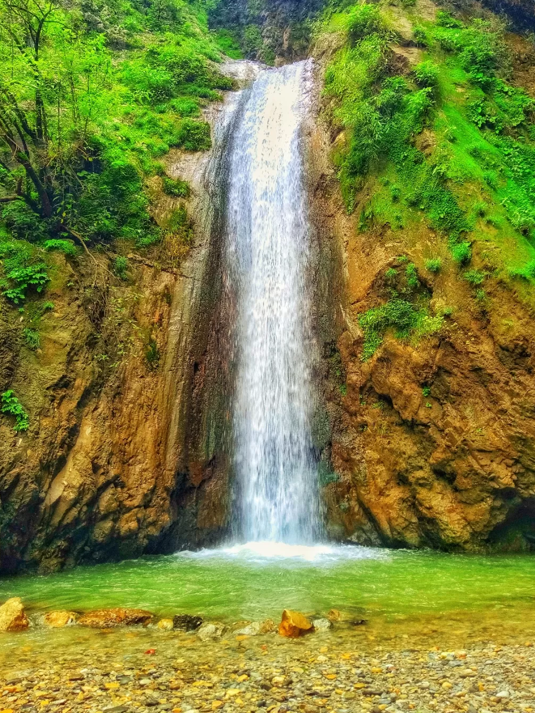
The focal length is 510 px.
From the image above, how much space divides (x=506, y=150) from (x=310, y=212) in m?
5.59

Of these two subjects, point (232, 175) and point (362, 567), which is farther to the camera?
point (232, 175)

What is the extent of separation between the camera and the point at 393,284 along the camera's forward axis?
12301 millimetres

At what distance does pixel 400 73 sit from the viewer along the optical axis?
1483 centimetres

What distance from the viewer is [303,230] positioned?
15.2 m

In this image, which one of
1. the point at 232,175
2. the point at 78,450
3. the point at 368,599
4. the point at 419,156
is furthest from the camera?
the point at 232,175

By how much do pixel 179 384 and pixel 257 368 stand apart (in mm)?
2318

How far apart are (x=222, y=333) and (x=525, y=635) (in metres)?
9.85

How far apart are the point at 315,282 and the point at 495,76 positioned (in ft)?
27.9

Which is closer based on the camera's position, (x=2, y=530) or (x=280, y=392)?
(x=2, y=530)

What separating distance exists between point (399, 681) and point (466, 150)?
12259 mm

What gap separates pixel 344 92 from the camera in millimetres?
16480

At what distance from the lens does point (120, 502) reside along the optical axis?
36.6 ft

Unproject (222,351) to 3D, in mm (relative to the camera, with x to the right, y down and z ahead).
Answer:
(-1207, -145, 13797)

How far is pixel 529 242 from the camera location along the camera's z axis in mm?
11469

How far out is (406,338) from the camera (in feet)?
38.2

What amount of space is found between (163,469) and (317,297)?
6.11m

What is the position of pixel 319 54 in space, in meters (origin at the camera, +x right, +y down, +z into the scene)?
(2.23, -12.98, 21.52)

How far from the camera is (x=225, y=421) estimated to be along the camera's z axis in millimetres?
13155

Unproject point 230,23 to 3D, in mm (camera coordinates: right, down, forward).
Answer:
(-2246, -20309, 30489)

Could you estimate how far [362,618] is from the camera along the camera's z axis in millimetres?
6855

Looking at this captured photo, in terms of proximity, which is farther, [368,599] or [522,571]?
[522,571]

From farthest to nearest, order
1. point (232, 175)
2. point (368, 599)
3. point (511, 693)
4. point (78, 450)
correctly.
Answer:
point (232, 175) → point (78, 450) → point (368, 599) → point (511, 693)
